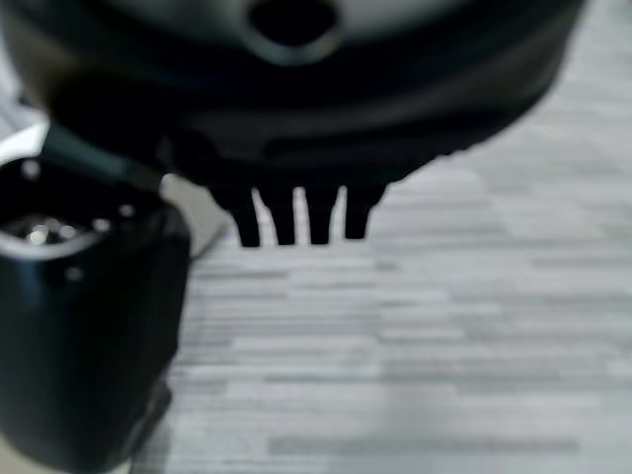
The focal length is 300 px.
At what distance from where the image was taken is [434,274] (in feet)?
2.497

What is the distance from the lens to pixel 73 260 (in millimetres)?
64

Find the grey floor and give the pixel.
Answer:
(444, 346)

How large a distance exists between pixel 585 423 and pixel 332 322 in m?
0.490

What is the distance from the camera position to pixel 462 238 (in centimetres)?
83.3

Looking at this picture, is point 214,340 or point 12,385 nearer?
point 12,385

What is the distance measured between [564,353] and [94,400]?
0.789 metres

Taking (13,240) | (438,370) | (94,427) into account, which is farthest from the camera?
(438,370)

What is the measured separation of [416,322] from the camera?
0.675m

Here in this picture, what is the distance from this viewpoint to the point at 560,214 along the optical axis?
2.818ft

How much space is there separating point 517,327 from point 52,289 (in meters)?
0.785

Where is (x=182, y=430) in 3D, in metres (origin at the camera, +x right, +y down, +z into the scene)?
(-0.253, 0.349, 0.567)

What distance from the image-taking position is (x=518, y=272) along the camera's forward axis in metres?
0.741

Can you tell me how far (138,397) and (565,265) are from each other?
0.939 meters

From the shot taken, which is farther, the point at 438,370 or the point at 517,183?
the point at 517,183

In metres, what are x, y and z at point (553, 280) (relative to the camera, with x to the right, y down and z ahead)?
(0.575, 0.082, 0.717)

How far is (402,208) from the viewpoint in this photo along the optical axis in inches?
36.96

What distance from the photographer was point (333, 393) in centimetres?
58.9
